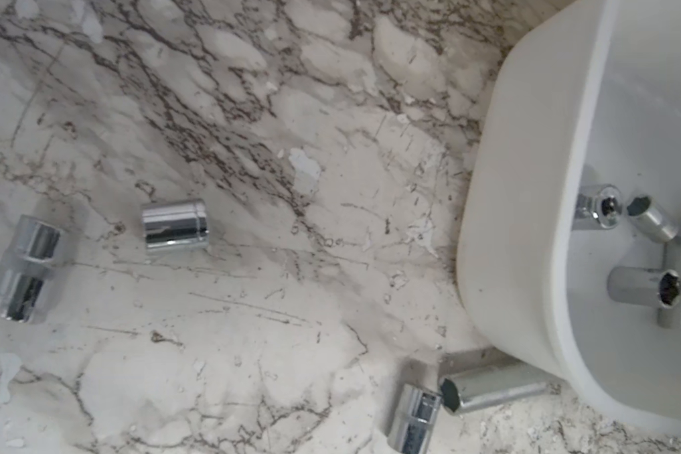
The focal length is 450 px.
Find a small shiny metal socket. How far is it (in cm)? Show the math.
Pixel: (176, 230)
Endpoints: (143, 230), (206, 222)
Size in the image = sqrt((206 - 143)**2 + (230 - 222)**2) = 64 px
Actual size ~ 2.0 cm
Distance = focal length * actual size / size in the image = 450 * 2.0 / 64 = 14.1 cm
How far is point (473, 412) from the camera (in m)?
0.21
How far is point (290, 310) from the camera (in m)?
0.18
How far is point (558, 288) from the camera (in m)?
0.14
